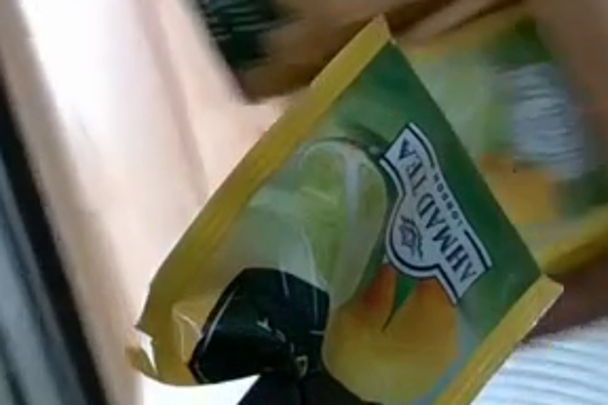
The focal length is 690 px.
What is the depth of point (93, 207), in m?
0.314
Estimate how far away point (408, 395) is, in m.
0.113
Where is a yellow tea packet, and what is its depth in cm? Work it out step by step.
Position in the image: (349, 268)
Edges: (233, 173), (485, 378)
Apparent size = sqrt((485 - 233)^2 + (378 - 173)^2) = 325 px
True size ≈ 5.5 cm
Distance = focal length * true size / apparent size = 690 * 5.5 / 325 = 11.7 cm
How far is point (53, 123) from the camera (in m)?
0.310
